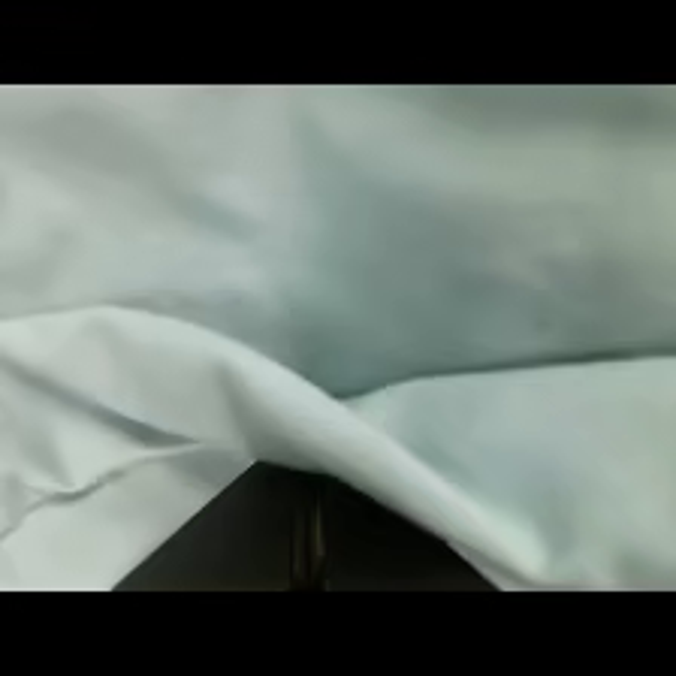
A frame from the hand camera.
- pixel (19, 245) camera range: 15.7 centimetres
